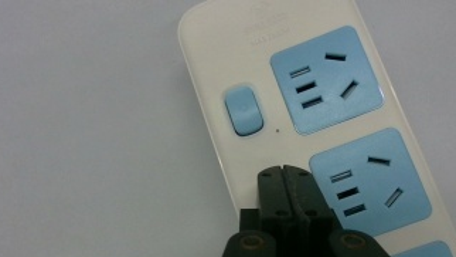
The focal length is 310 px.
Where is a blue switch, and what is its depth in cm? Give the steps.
Position in the image: (242, 110)
Edge pixels: (235, 87), (251, 133)
Apparent size = sqrt((251 - 235)^2 + (133 - 87)^2) = 49 px
Physical size ≈ 1.9 cm
Distance = focal length * physical size / apparent size = 310 * 1.9 / 49 = 12.0 cm
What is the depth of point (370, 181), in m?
0.11
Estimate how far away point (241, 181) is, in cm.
11.5
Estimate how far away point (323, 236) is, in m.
0.07
